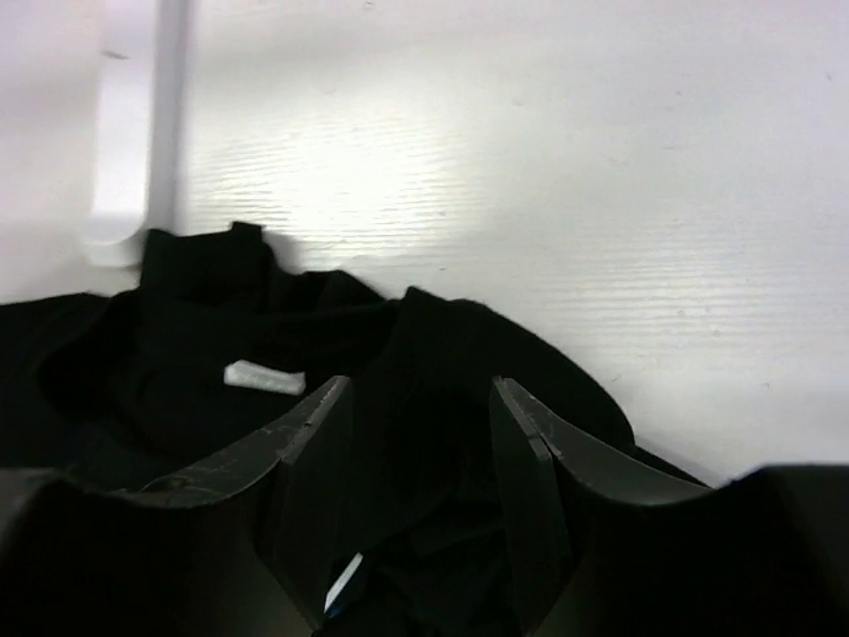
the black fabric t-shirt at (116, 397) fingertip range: 6.0 inches
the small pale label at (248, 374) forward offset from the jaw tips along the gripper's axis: 1.6 inches
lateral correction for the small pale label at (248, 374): 2.8 inches to the left
